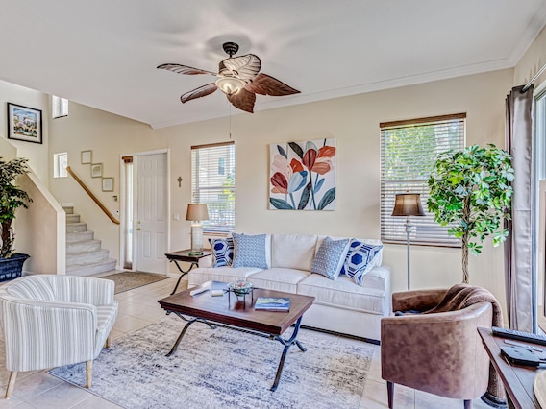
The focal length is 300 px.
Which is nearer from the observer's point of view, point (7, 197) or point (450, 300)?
point (450, 300)

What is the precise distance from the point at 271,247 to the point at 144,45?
8.62ft

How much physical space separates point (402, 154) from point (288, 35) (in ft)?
6.28

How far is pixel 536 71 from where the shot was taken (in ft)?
8.34

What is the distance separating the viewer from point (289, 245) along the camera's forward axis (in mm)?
3877

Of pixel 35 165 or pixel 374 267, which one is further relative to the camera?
pixel 35 165

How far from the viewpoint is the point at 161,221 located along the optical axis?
5.48 metres

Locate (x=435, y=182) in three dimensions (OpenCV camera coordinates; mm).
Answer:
(1565, -207, 2942)

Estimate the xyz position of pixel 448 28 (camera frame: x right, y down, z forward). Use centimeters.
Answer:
(145, -146, 254)

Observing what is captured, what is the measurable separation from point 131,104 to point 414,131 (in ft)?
12.5

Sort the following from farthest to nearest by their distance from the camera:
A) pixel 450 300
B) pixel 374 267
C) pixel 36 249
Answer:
pixel 36 249 → pixel 374 267 → pixel 450 300

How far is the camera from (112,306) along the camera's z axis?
255cm

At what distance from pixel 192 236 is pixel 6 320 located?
2626 millimetres

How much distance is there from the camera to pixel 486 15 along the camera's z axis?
237 centimetres

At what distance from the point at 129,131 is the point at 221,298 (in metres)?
4.44

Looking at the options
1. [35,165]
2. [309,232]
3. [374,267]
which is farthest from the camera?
[35,165]

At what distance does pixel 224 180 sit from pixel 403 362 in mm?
3601

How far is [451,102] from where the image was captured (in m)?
3.36

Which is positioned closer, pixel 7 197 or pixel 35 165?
pixel 7 197

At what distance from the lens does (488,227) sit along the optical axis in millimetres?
2750

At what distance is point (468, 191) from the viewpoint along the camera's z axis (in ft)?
9.09

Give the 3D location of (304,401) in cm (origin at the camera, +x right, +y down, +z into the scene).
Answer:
(21, 131, 202)

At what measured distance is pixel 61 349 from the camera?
204cm
